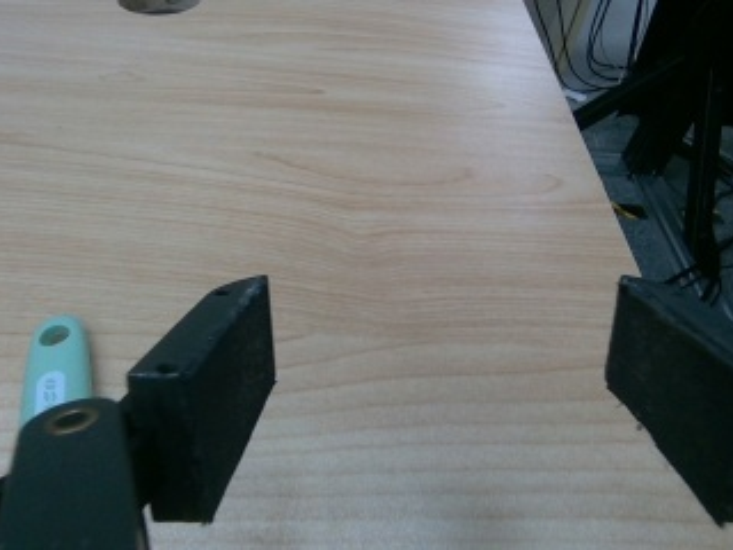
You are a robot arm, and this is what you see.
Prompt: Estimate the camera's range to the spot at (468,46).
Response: About 12.1 in.

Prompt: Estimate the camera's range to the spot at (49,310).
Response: About 6.6 in.

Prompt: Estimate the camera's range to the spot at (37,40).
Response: About 11.0 in.

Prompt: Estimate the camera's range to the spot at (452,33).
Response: About 12.5 in.

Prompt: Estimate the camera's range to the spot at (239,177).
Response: About 8.5 in.

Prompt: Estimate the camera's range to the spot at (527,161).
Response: About 9.2 in.

